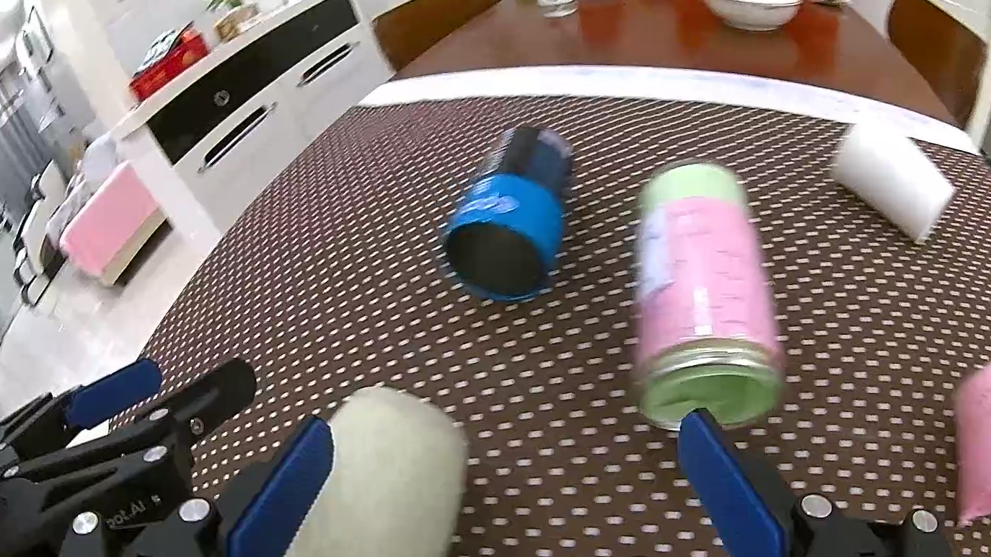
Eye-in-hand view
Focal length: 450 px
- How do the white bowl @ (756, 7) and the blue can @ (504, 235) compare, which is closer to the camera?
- the blue can
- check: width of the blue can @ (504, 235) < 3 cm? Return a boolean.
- false
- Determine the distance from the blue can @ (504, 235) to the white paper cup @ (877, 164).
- ~268 mm
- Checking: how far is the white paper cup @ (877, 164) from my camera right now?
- ~219 mm
